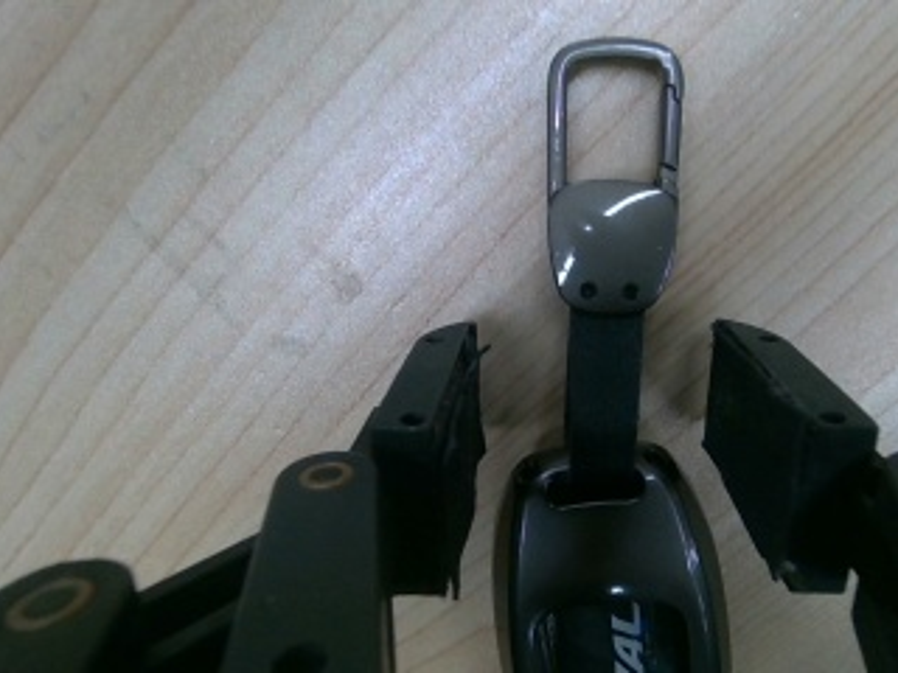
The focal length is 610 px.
For the metal carabiner @ x=613, y=217, the width is 20 mm.
Along the camera's viewing axis, the metal carabiner @ x=613, y=217 is 83 mm out.
